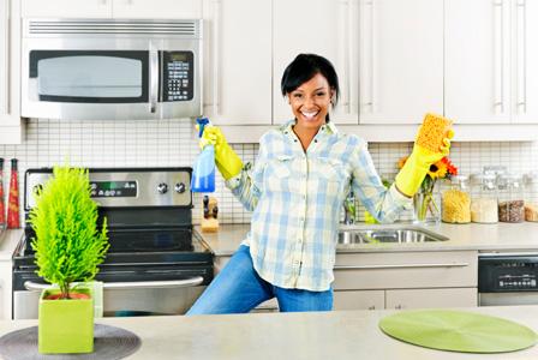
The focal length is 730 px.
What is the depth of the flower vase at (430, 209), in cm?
373.2
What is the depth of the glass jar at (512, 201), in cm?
388.2
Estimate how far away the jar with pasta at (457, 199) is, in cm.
374.2
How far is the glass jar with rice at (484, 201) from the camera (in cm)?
380.5
